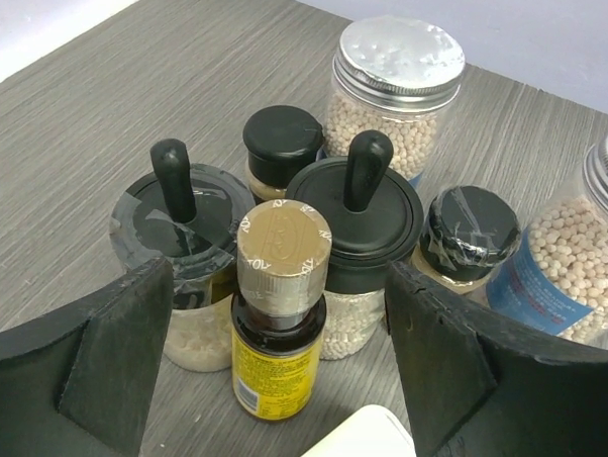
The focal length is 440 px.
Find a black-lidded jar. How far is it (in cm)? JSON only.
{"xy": [284, 139], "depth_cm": 21.9}
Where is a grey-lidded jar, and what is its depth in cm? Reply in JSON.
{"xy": [400, 57], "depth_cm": 19.0}
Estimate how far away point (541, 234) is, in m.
0.20
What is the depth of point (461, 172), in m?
0.36
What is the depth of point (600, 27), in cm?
39.7
